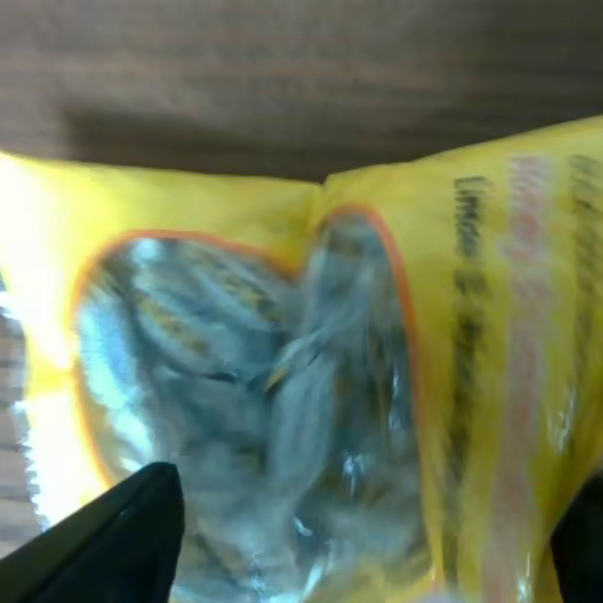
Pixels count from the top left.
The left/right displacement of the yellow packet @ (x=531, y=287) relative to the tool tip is 2.8 centimeters to the right.
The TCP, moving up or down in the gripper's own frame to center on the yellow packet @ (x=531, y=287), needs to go 3.5 centimeters up.
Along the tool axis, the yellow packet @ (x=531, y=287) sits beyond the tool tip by 1.0 centimeters.
